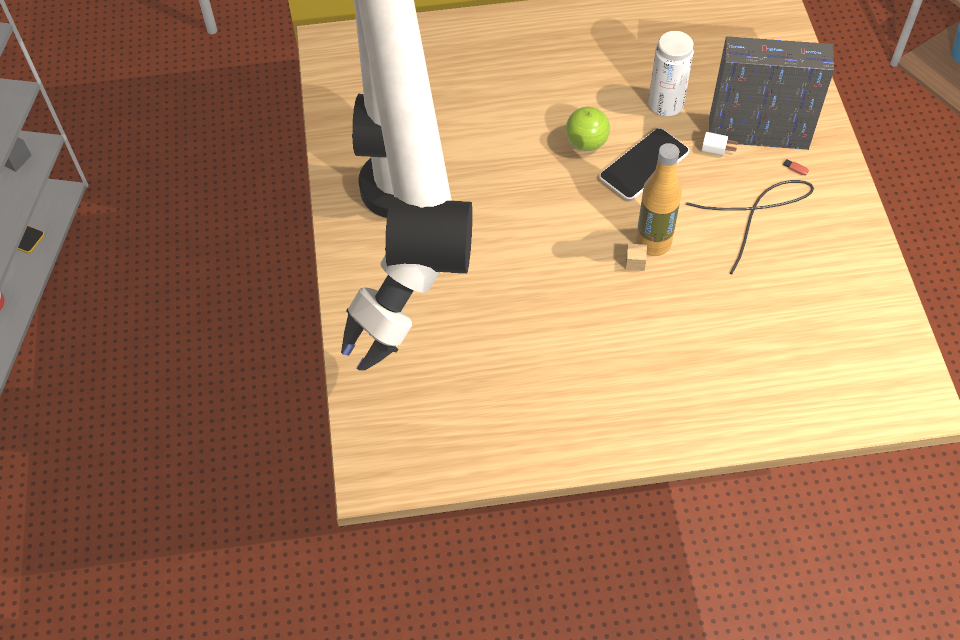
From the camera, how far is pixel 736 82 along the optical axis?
2028 millimetres

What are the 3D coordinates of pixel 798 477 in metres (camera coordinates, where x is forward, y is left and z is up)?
(2.740, -0.706, -0.349)

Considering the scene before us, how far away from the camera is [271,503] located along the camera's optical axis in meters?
2.729

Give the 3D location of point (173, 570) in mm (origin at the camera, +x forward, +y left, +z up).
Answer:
(2650, 657, -537)

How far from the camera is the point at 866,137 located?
325.6 cm

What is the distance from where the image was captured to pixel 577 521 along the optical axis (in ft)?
8.838

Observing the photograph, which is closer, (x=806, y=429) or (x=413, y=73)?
(x=413, y=73)

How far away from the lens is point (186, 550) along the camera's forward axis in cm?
267.4

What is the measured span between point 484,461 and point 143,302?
1464mm

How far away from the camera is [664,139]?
7.067ft

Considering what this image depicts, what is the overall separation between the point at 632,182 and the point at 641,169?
0.108ft

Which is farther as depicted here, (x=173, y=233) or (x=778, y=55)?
(x=173, y=233)

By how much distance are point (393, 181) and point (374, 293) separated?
16.4 cm

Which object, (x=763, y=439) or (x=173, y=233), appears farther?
(x=173, y=233)

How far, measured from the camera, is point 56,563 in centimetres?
266.4

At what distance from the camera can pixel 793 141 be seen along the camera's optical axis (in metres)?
2.132

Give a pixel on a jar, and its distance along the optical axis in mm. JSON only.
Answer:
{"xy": [670, 73], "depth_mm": 2096}

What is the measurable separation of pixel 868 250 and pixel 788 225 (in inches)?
5.31
